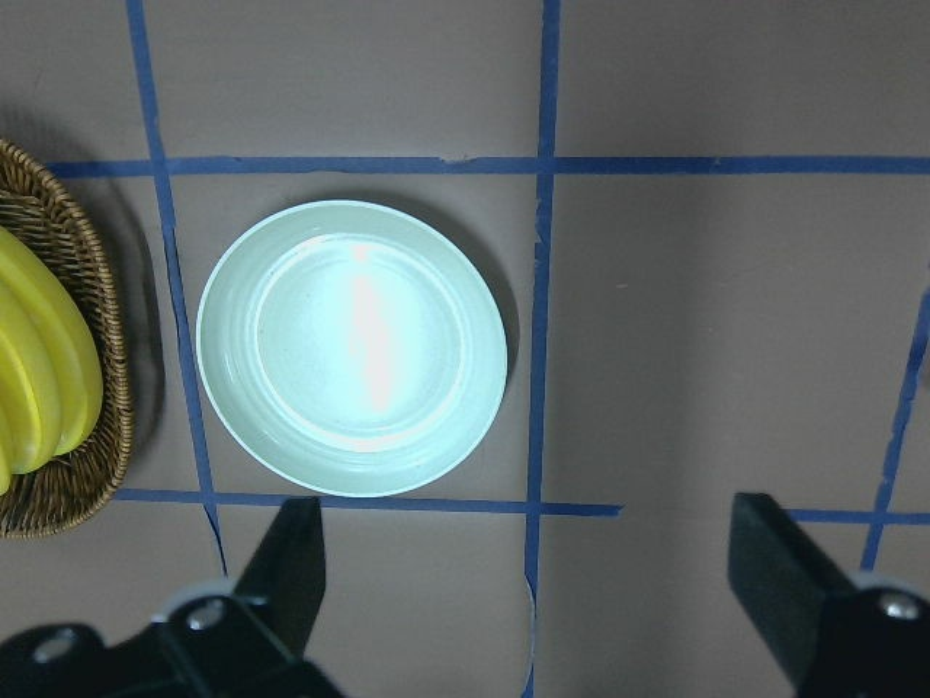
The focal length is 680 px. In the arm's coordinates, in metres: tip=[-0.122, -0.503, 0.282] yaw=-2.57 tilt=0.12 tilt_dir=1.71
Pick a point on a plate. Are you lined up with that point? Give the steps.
Plate: pixel (353, 345)
Going straight down, the gripper lands at: (525, 271)
Gap right in the picture ≈ -0.111 m
Gap up in the picture ≈ -0.047 m
Picture right, in the arm's axes = (cos(yaw), sin(yaw)) = (cos(-2.57), sin(-2.57)) = (-0.841, -0.541)
Picture up, in the arm's axes = (-sin(yaw), cos(yaw)) = (0.541, -0.841)
Move = gap right * picture right + gap up * picture up = -0.111 * (-0.841, -0.541) + (-0.047) * (0.541, -0.841) = (0.068, 0.100) m
New position = tip + move = (-0.122, -0.503) + (0.068, 0.100) = (-0.054, -0.403) m
Distance to move = sqrt(0.068^2 + 0.100^2) = 0.121 m
Lined up (within 0.02 m)? 0.121 >= 0.02, so no
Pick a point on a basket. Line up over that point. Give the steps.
Basket: pixel (50, 500)
Going straight down, the gripper lands at: (525, 271)
Gap right in the picture ≈ -0.334 m
Gap up in the picture ≈ -0.156 m
Picture right, in the arm's axes = (cos(yaw), sin(yaw)) = (cos(-2.57), sin(-2.57)) = (-0.841, -0.541)
Picture up, in the arm's axes = (-sin(yaw), cos(yaw)) = (0.541, -0.841)
Move = gap right * picture right + gap up * picture up = -0.334 * (-0.841, -0.541) + (-0.156) * (0.541, -0.841) = (0.196, 0.312) m
New position = tip + move = (-0.122, -0.503) + (0.196, 0.312) = (0.074, -0.191) m
Distance to move = sqrt(0.196^2 + 0.312^2) = 0.368 m
Lined up already (within 0.02 m)? 0.368 >= 0.02, so no
